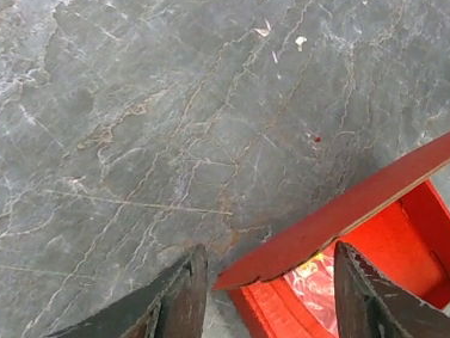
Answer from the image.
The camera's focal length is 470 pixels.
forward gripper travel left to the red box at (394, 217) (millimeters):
92
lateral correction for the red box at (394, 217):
right
